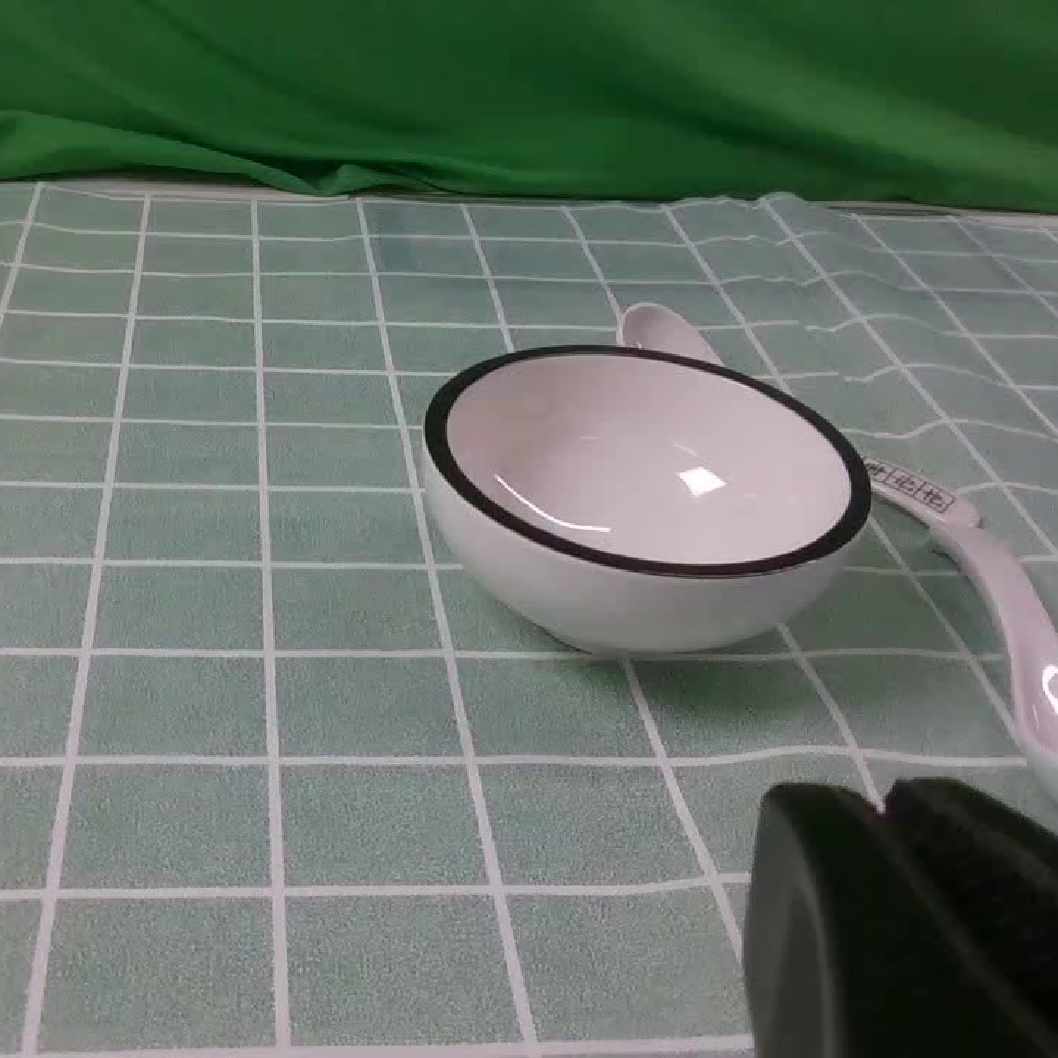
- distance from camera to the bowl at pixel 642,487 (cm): 39
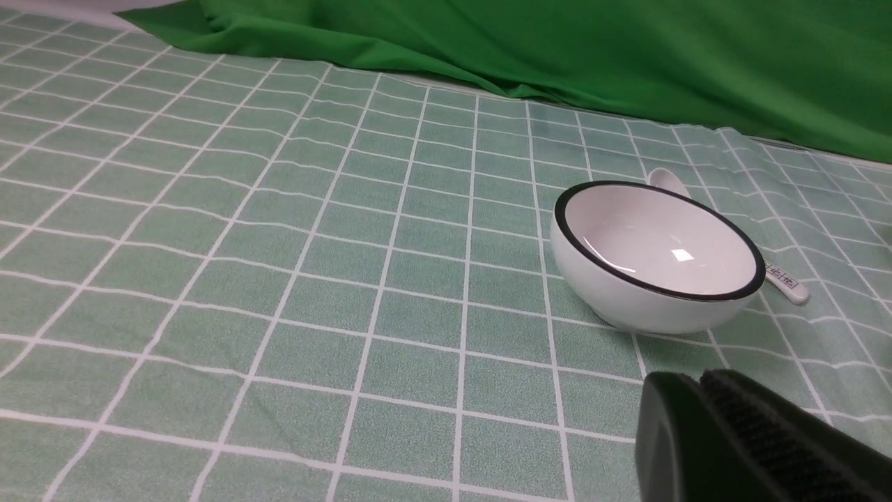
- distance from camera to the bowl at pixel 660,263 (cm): 38
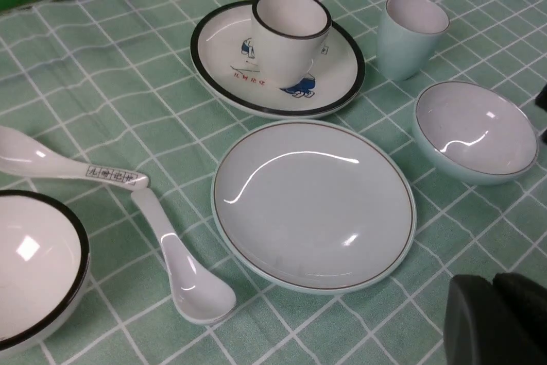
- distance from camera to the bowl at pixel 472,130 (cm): 52
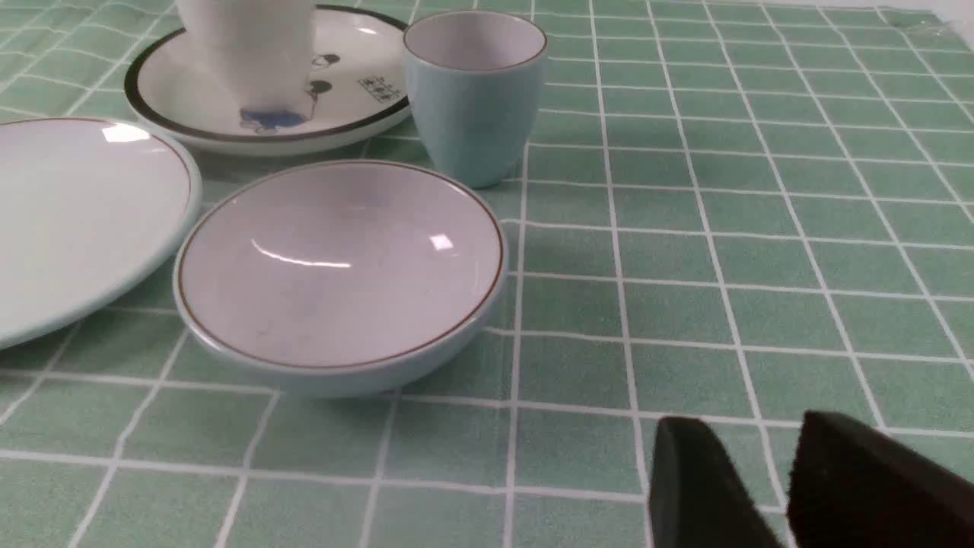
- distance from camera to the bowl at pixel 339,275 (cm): 33
